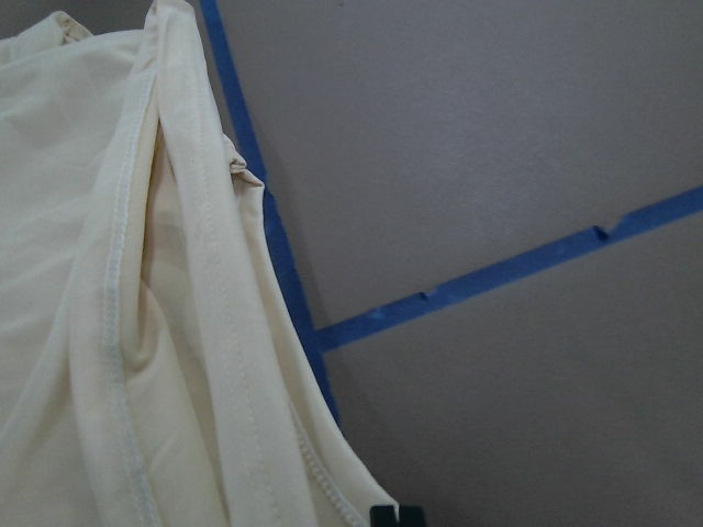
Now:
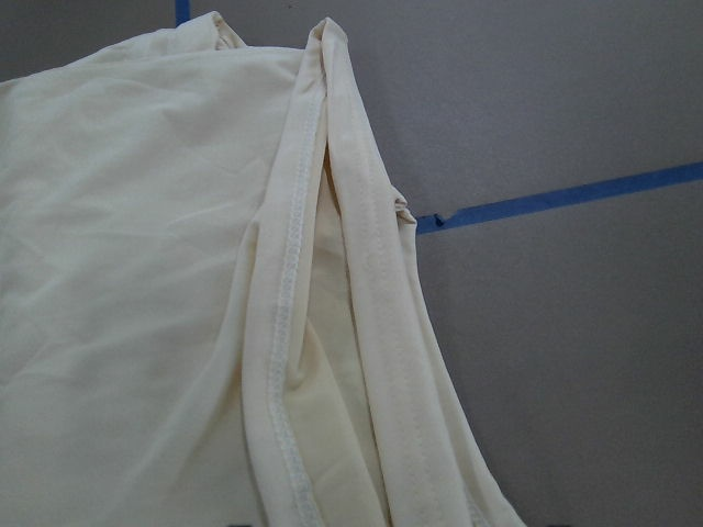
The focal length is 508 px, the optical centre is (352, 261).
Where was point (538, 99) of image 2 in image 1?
[681, 58]
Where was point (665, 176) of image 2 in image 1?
out of view
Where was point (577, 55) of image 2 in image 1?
out of view
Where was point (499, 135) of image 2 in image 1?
[644, 112]
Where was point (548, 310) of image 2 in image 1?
out of view
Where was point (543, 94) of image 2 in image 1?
[685, 52]
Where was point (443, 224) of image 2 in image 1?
[606, 239]
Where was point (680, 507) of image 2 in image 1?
out of view
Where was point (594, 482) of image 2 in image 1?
out of view
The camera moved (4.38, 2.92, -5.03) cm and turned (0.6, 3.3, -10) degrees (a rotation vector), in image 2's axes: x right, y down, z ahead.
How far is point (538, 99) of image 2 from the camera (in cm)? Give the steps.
In image 1: (681, 58)
Lens distortion: small
Corrected for the turn = (681, 58) rotated by (-0.6, -3.3, 10) degrees = (668, 127)
Parallax in x = 668 - 538 = 130 px
Pixels from centre = 668 - 352 = 316 px
Depth = (focal length * move right - pixels from centre * move ahead) / parallax = (508 * 4.38 - 316 * (-5.03)) / 130 = (2225.04 - (-1589.48)) / 130 = 3814.52 / 130 = 29.3 cm
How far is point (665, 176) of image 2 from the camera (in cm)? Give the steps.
In image 1: out of view, so can't triangulate
Depth by eye ~ 26.3 cm
